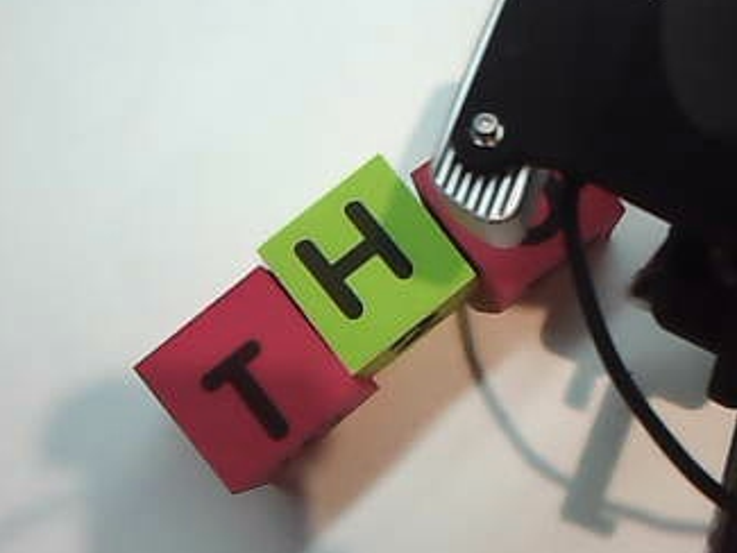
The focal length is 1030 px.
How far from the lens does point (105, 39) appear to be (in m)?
0.407

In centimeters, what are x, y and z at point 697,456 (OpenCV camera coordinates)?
(11.6, 6.4, 35.8)

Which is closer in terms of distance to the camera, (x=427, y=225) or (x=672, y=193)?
(x=672, y=193)

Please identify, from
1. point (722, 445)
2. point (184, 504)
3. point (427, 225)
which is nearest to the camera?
point (427, 225)

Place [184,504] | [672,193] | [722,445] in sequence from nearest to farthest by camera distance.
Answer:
[672,193]
[722,445]
[184,504]

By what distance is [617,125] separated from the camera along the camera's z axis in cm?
21.6

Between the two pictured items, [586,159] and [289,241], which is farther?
[289,241]

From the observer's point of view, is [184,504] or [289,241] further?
[184,504]

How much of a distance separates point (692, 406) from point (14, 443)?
0.242 metres

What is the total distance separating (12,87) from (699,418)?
11.20 inches

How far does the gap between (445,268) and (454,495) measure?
0.090 meters

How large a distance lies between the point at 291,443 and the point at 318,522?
58mm

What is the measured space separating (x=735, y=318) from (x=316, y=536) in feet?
0.634

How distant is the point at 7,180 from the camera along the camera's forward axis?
0.405m

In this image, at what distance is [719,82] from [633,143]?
7.3 cm

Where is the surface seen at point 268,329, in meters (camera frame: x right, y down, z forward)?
(-0.031, 0.017, 0.334)

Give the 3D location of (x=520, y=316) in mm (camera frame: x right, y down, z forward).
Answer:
(55, 15, 373)

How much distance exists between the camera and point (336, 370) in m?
0.329

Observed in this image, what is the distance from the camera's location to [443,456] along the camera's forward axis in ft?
1.217

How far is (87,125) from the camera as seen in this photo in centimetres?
40.4

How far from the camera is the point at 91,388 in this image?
39.2cm

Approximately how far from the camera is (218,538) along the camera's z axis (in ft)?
1.243

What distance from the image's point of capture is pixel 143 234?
39.6 centimetres
